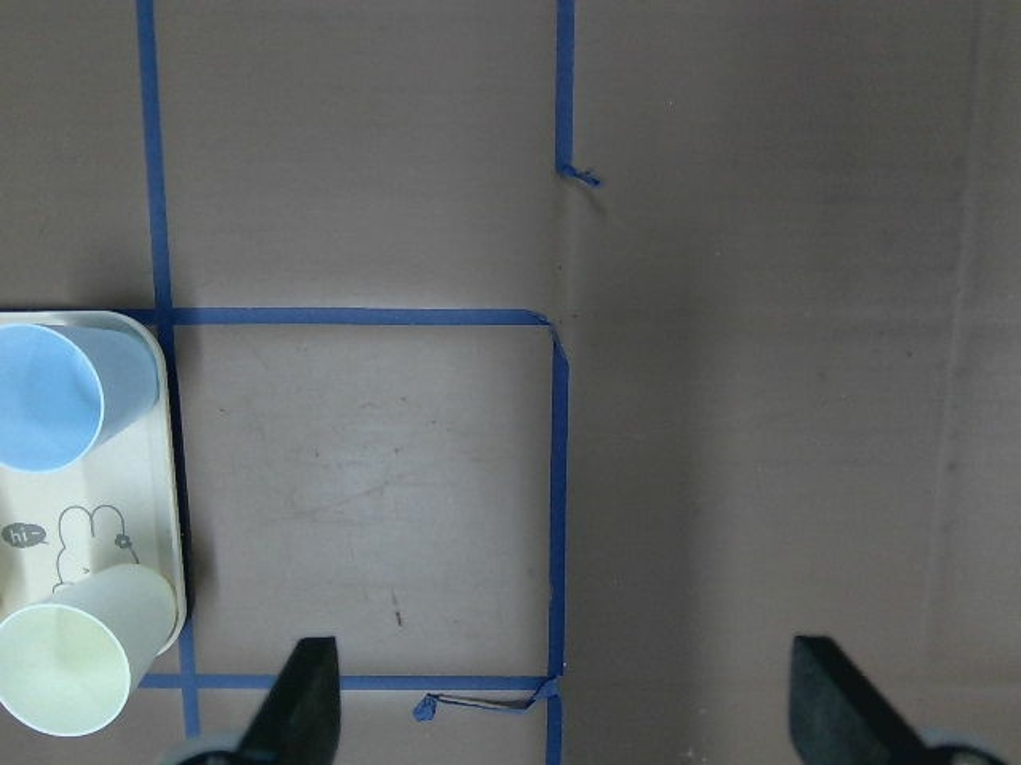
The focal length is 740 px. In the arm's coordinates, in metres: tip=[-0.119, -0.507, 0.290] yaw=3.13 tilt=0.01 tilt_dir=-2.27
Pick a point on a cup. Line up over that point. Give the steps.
Cup: pixel (80, 649)
Spot straight below the gripper: (536, 427)
Gap right in the image ≈ -0.282 m
Gap up in the image ≈ -0.130 m
Image right, in the arm's axes = (cos(yaw), sin(yaw)) = (cos(3.13), sin(3.13)) = (-1.000, 0.012)
Image up, in the arm's axes = (-sin(yaw), cos(yaw)) = (-0.012, -1.000)
Move = gap right × image right + gap up × image up = -0.282 × (-1.000, 0.012) + (-0.130) × (-0.012, -1.000) = (0.284, 0.127) m
Target = tip + move = (-0.119, -0.507) + (0.284, 0.127) = (0.165, -0.380) m
Distance to move = √(0.284² + 0.127²) = 0.311 m
Lined up to begin with (within 0.02 m)? 0.311 ≥ 0.02, so no
